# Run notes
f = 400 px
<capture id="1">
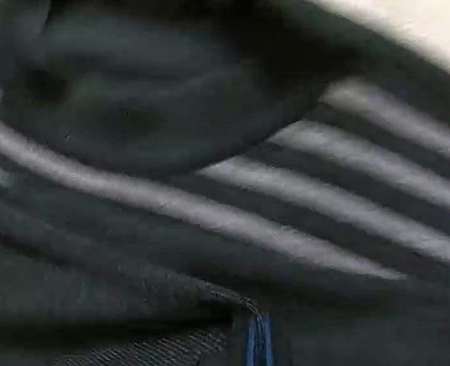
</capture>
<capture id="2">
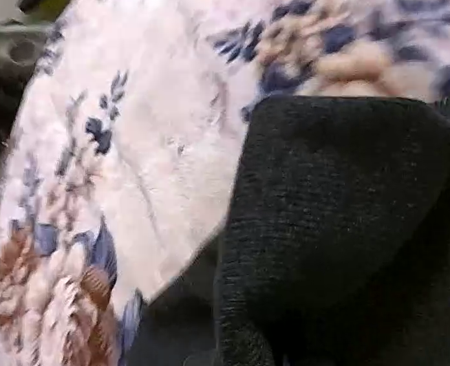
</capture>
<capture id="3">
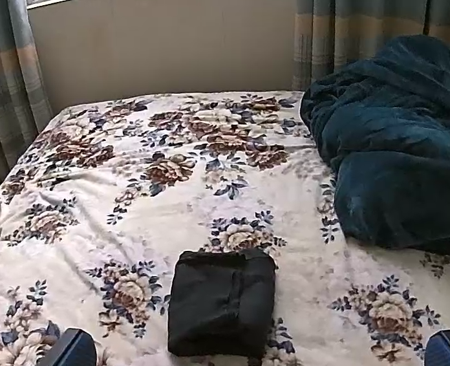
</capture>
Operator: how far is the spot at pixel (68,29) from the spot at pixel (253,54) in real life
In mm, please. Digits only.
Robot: 900
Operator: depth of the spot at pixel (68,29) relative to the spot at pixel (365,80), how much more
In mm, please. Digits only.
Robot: 586
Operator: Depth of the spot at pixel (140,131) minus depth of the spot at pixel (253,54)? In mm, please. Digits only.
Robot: -313
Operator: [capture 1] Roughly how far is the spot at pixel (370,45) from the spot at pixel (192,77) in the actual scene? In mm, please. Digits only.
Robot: 78
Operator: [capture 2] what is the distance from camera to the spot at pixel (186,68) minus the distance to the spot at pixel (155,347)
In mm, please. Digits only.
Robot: 117
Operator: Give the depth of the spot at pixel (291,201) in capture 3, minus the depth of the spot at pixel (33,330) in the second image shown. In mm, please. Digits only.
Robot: 686
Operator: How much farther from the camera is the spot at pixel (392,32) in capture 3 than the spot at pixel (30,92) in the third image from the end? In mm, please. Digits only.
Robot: 1380
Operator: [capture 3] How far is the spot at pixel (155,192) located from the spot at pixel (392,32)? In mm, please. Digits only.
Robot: 1239
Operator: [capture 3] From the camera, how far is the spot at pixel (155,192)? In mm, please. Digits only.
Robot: 1141
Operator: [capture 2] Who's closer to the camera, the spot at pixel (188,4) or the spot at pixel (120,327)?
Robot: spot at pixel (120,327)
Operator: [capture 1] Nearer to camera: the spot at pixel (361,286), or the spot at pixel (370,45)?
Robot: spot at pixel (361,286)
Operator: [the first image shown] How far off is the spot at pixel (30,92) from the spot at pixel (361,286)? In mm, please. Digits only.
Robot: 182
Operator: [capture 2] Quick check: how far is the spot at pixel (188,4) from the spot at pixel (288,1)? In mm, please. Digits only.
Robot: 123
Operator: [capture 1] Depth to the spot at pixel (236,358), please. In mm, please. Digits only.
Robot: 92
